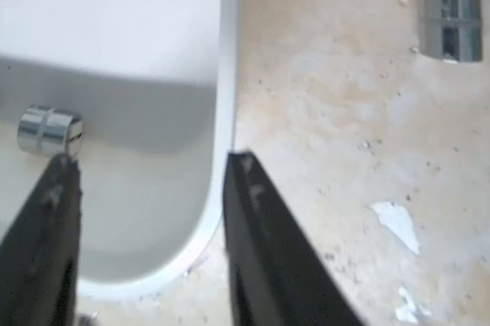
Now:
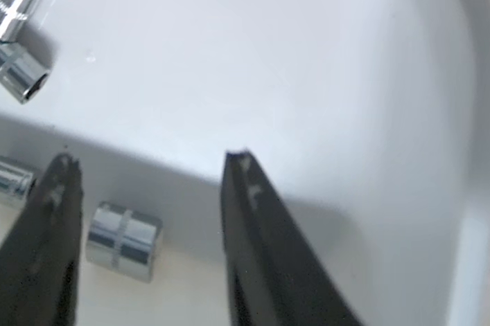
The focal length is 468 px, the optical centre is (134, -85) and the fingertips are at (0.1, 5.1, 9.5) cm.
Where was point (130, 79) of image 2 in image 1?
[54, 4]
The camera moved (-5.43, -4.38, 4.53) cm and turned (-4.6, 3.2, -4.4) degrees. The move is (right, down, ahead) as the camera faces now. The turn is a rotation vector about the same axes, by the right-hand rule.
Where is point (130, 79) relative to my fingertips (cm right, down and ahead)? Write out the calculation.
In image 1: (54, 4)
Lens distortion: small
With the camera's turn undone = (54, 4) rotated by (4.6, -3.2, 4.4) degrees = (23, -41)
Shift in y = -41 - 79 = -120 px
Pixels from centre = -41 - (-85) = 44 px
Depth = (focal length × move down - pixels from centre × move ahead) / shift = (468 × (-4.38) - 44 × 4.53) / (-120) = (-2049.84 - 199.32) / (-120) = -2249.16 / (-120) = 18.7 cm
Right of the camera ≈ -0.1 cm
Down from the camera ≈ 6.2 cm
Offset = (right, down, depth) - fingertips = (-0.1, 6.2, 18.7) - (0.1, 5.1, 9.5) = (-0.2, 1.1, 9.2) cm
Is that point where the fingertips would close? no
